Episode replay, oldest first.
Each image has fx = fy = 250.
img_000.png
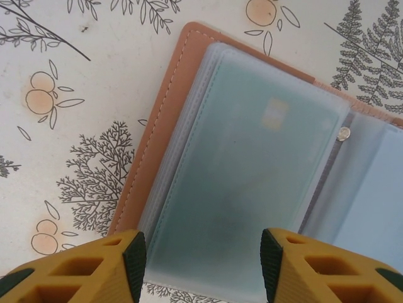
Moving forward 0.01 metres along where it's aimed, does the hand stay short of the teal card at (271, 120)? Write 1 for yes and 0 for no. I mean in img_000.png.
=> 1
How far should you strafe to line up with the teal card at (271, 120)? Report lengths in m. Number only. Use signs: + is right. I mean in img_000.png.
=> 0.027
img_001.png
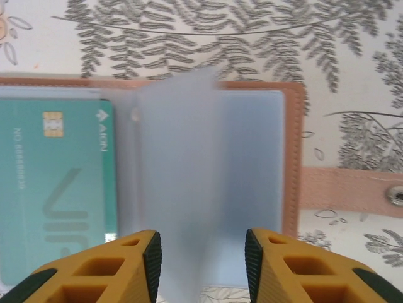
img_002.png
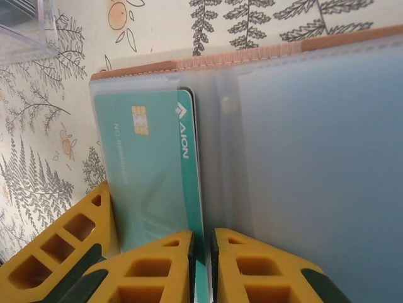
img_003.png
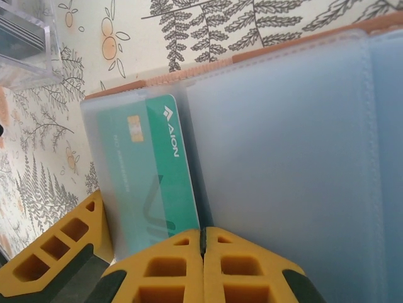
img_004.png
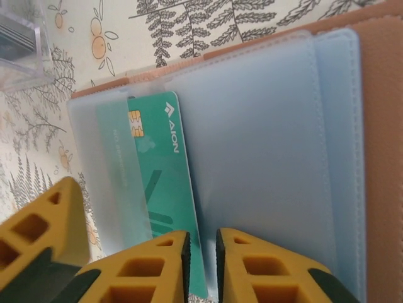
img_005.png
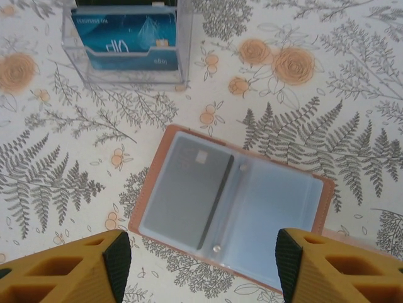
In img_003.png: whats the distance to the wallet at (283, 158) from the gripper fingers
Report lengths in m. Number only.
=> 0.045
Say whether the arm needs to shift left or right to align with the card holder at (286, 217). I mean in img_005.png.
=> right
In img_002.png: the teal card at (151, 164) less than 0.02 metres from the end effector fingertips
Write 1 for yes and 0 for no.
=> 0
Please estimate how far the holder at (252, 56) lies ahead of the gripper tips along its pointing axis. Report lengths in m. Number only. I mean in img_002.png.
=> 0.013
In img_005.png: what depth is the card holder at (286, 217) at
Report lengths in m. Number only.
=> 0.209
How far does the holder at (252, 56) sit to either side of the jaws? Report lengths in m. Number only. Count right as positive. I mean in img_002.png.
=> 0.015
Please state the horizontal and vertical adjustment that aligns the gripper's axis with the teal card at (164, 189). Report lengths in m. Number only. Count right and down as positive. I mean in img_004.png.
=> -0.016, -0.012
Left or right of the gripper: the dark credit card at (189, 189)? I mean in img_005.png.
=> left
